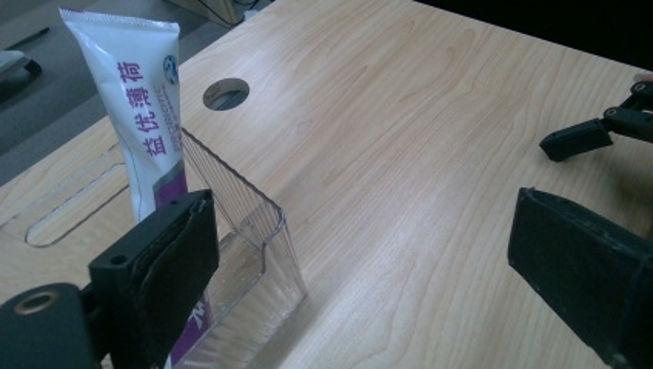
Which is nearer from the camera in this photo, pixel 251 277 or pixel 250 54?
pixel 251 277

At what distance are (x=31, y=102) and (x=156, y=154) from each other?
1.702 metres

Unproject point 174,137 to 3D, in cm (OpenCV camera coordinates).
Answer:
(-6.6, -2.0, 14.4)

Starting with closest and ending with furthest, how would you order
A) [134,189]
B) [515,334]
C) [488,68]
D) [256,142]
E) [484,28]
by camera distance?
1. [134,189]
2. [515,334]
3. [256,142]
4. [488,68]
5. [484,28]

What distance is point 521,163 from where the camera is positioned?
26.9cm

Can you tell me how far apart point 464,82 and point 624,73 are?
0.147m

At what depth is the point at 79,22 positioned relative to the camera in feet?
0.396

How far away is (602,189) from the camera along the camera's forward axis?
250 millimetres

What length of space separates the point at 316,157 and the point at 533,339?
199 mm

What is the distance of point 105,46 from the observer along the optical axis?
0.412ft

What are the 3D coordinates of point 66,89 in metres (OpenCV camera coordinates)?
(-1.084, -0.397, 1.383)

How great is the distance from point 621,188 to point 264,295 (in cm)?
27.1

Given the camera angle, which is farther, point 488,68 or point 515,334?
point 488,68

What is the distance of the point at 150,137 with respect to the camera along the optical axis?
0.137 metres

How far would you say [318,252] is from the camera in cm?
24.2

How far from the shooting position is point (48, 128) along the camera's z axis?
4.147 feet

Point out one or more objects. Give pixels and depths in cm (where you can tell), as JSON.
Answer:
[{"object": "clear plastic holder", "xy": [247, 229]}, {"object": "white-and-purple tube", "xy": [150, 116], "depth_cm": 13.6}]

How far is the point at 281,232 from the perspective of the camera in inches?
5.49
